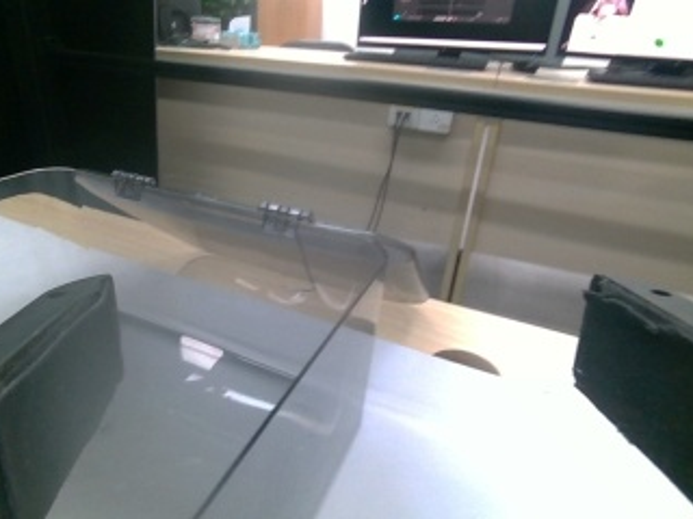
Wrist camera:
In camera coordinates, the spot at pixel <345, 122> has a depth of one hundred thirty-nine centimetres.
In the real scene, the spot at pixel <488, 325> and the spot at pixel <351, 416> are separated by twenty centimetres, point to point.
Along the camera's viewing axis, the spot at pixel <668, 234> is one hundred twenty-six centimetres out.
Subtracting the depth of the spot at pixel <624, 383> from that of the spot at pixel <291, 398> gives five centimetres.
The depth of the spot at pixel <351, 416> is twenty-two centimetres.
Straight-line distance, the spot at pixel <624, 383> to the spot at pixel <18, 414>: nine centimetres.
